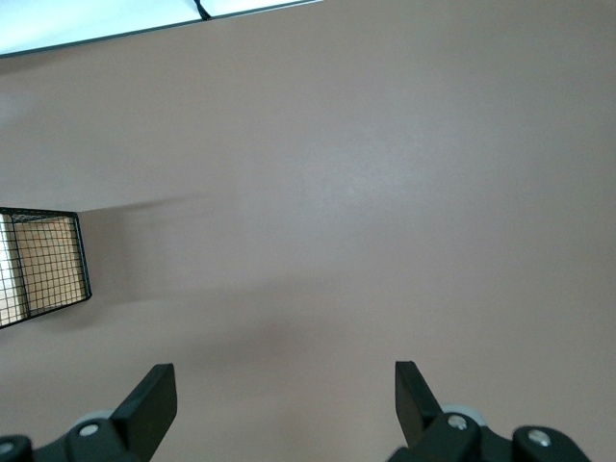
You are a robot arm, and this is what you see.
Q: Figure out whether the spot at (276,365) or the spot at (26,236) is nearer the camera.
A: The spot at (26,236).
Q: Estimate how far from the lens the spot at (247,157) is.
A: Approximately 65.8 cm.
Q: how far apart the spot at (407,277) and the spot at (295,270)
A: Approximately 20.0 cm.
Q: How far away from the viewer does the spot at (154,158) sit?
A: Approximately 66.1 cm.
Q: If I'm looking through this camera, how far away is the spot at (295,270)?
A: Approximately 66.2 cm.
Q: Tell me the distance from the viewpoint to the spot at (407,277).
A: Approximately 65.9 cm.
